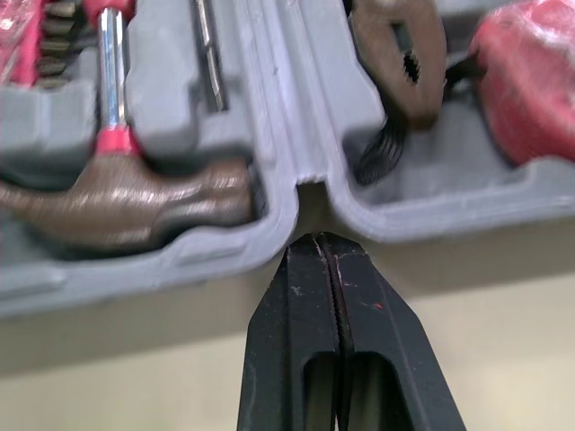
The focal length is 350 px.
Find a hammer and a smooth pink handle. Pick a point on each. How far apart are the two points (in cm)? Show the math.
Hammer: pixel (120, 206), depth ~ 8.9 cm
Smooth pink handle: pixel (119, 139), depth ~ 9.8 cm
Difference in the image plane ~ 2.0 cm
Depth difference = 9.8 - 8.9 = 0.9 cm
Total distance = sqrt(difference in the image plane**2 + depth difference**2) = sqrt(2.0**2 + 0.9**2) = 2.2 cm
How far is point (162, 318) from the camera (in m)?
0.10
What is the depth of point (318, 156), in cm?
9.0
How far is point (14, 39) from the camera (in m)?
0.11
